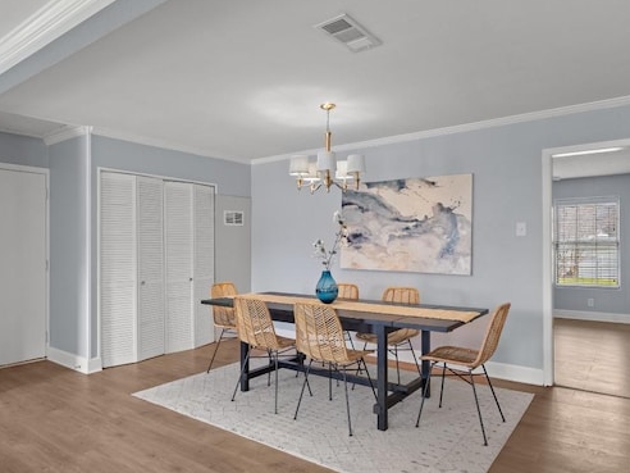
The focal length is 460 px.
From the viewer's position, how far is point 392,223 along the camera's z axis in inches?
203

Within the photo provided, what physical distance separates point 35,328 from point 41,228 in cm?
110

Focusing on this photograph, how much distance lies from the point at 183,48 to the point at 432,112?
2338mm

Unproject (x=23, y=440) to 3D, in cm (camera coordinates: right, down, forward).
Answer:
(-193, 135, 300)

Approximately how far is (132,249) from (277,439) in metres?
2.90

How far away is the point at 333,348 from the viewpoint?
10.5ft

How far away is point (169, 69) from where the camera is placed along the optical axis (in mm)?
3137

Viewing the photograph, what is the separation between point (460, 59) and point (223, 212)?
12.7 feet

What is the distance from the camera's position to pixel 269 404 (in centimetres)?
367

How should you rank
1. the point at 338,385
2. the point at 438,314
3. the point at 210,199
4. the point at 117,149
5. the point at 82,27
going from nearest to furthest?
1. the point at 82,27
2. the point at 438,314
3. the point at 338,385
4. the point at 117,149
5. the point at 210,199

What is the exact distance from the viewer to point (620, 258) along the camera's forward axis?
25.1ft

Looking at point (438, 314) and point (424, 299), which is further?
point (424, 299)

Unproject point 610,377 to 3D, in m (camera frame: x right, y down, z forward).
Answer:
(2.86, 1.37, 4.52)

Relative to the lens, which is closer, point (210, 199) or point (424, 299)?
point (424, 299)

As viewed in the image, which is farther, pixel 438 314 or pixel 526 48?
pixel 438 314

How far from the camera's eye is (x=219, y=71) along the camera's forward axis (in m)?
3.16

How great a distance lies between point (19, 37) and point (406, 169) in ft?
12.2

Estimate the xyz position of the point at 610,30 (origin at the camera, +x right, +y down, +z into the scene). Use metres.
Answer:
(1.64, -1.14, 2.62)

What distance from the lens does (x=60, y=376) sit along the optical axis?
446 cm

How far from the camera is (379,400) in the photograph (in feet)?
10.4

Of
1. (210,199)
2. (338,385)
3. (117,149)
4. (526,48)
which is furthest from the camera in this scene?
(210,199)

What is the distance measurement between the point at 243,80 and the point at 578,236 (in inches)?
276

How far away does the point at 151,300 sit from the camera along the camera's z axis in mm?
5214
